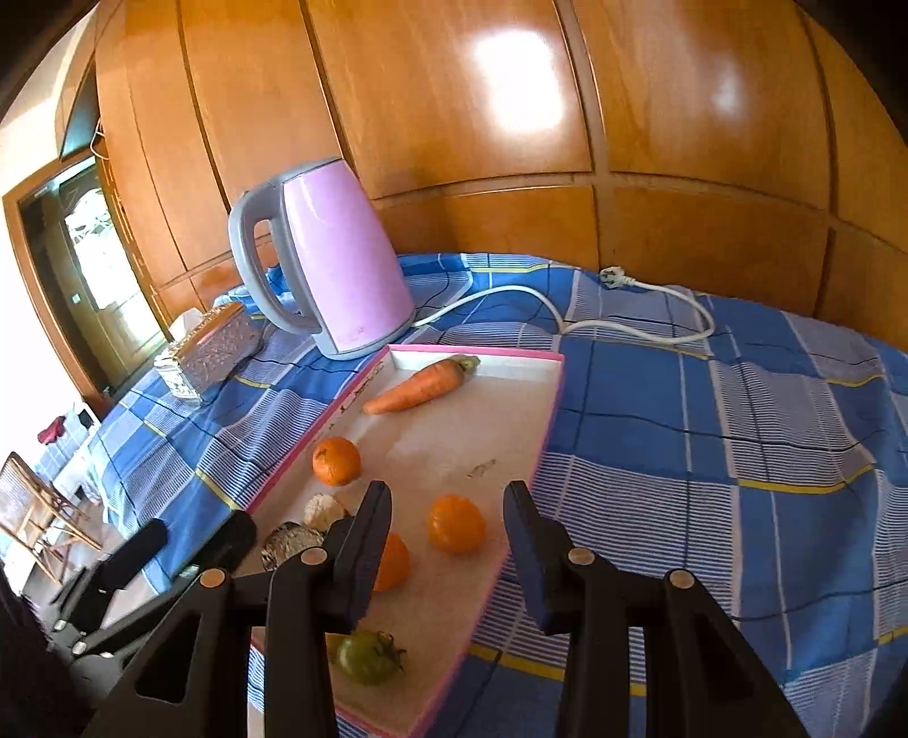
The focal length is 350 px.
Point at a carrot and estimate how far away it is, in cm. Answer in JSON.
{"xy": [440, 377], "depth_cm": 31.4}
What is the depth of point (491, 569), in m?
0.192
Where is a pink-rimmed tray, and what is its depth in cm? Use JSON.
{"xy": [474, 439], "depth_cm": 27.8}
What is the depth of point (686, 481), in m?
0.209
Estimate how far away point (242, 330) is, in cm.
51.1
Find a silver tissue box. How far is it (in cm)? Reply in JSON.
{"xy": [197, 362], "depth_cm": 43.3}
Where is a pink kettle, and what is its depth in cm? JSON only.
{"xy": [339, 262], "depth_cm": 35.7}
